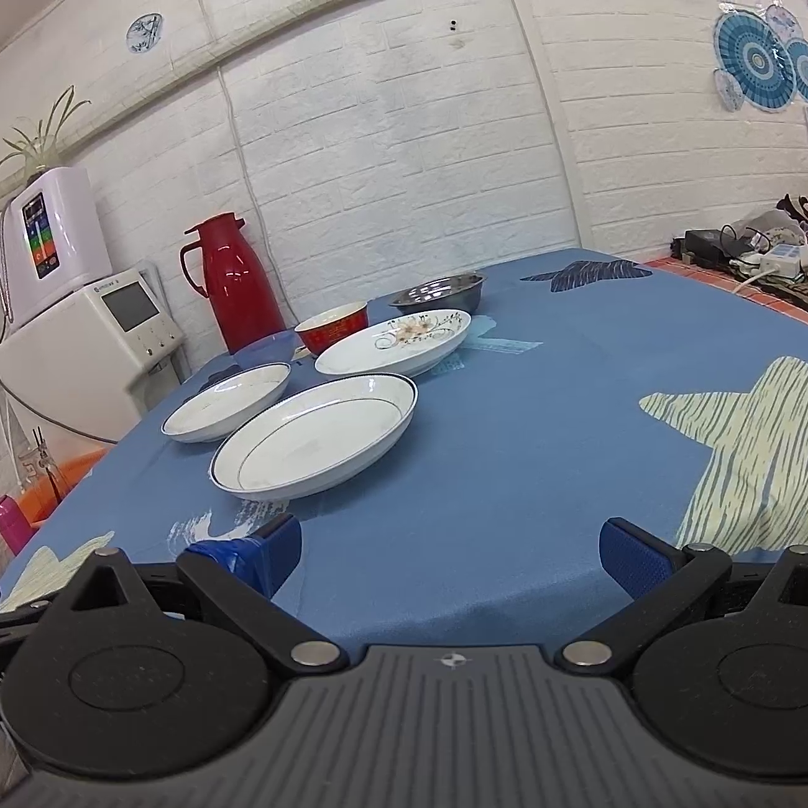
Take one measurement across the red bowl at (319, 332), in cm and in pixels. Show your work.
True size ≈ 9.9 cm
Edge pixels: (303, 342), (366, 306)
Apparent size = √((366 − 303)² + (342 − 306)²) = 73 px
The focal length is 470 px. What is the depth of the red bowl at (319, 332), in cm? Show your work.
Distance = focal length × true size ÷ apparent size = 470 × 9.9 ÷ 73 = 63.7 cm
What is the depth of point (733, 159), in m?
0.925
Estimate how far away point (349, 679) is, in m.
0.051
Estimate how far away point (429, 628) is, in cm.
19.4
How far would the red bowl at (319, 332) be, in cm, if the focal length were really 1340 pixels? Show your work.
Distance = focal length × true size ÷ apparent size = 1340 × 9.9 ÷ 73 = 181.7 cm
